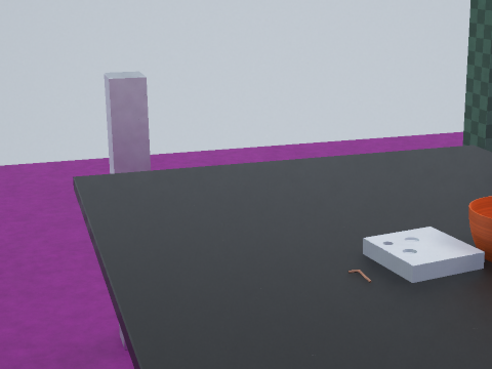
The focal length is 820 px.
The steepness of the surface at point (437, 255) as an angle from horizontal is 1°.
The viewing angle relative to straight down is 75°.
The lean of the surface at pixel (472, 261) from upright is 0°.
